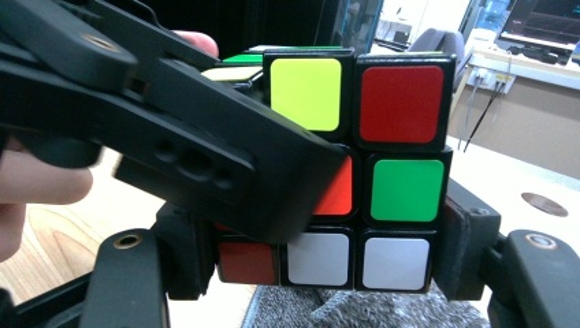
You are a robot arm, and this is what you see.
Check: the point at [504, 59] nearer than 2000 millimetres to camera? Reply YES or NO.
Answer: YES
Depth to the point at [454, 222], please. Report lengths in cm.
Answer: 6.8 centimetres
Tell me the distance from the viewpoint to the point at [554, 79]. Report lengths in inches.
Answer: 47.1 inches
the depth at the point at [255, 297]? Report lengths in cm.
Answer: 18.2 centimetres
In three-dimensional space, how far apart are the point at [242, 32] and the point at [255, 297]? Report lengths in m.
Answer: 1.410 metres
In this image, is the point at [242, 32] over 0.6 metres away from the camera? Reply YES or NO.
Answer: YES
